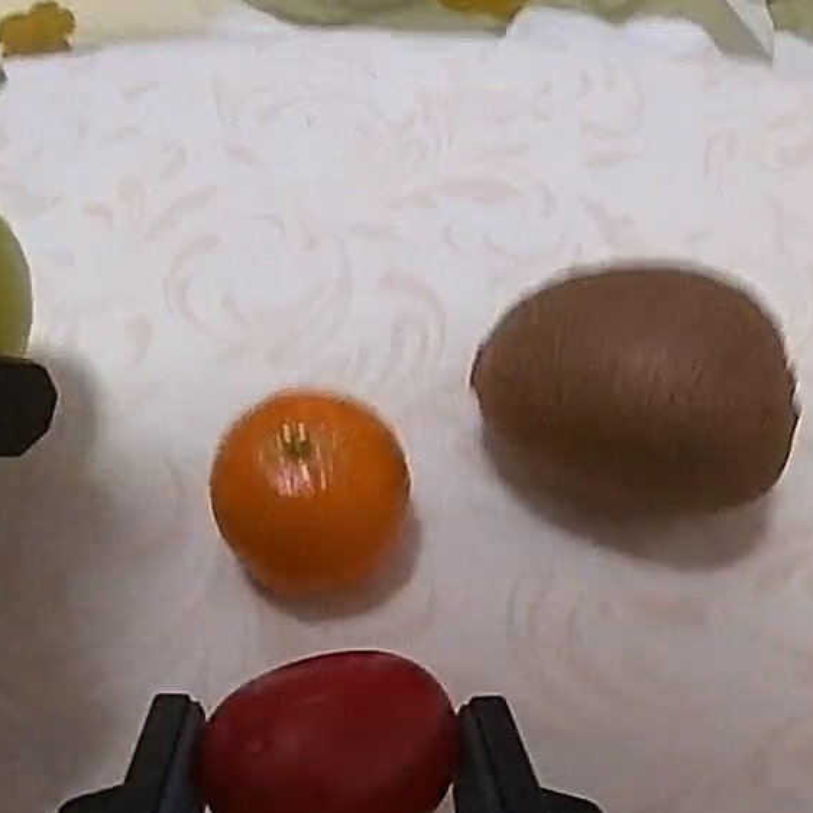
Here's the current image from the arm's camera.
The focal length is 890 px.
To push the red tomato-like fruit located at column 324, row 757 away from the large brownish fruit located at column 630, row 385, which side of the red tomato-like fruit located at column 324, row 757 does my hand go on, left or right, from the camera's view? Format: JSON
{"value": "right"}

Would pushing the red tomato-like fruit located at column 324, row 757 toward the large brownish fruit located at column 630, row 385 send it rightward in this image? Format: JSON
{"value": "yes"}

